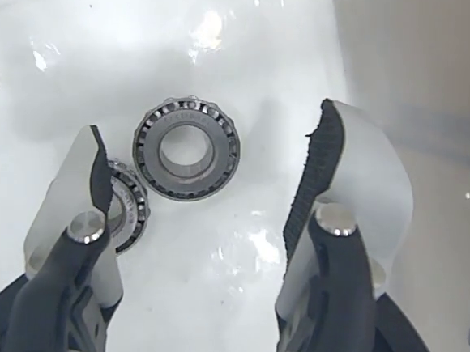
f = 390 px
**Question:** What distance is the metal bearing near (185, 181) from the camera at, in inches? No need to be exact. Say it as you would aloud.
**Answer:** six inches

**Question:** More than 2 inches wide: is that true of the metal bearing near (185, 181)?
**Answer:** no

